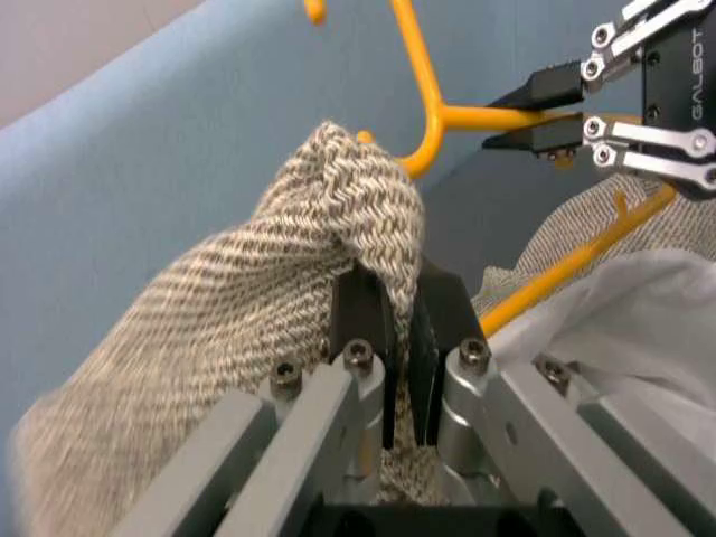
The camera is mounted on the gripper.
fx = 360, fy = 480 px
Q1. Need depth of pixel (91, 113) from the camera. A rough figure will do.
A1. 48 cm

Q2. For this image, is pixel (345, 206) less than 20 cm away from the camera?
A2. yes

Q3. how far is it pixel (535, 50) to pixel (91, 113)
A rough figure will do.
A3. 74 cm

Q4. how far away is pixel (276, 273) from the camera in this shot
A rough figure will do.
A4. 13 cm

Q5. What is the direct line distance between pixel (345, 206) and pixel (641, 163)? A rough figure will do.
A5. 18 cm

